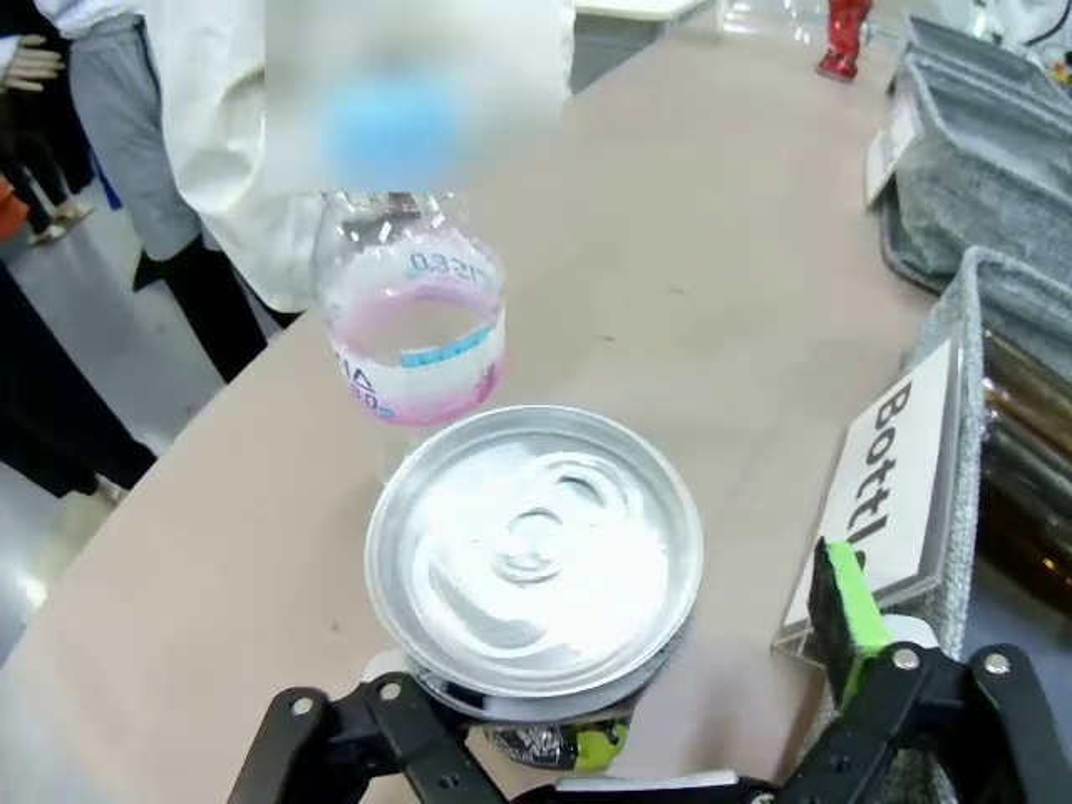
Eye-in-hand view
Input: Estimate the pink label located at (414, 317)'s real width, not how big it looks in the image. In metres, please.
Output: Something like 0.050 m.
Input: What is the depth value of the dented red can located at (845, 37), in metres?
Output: I'd say 0.565 m.
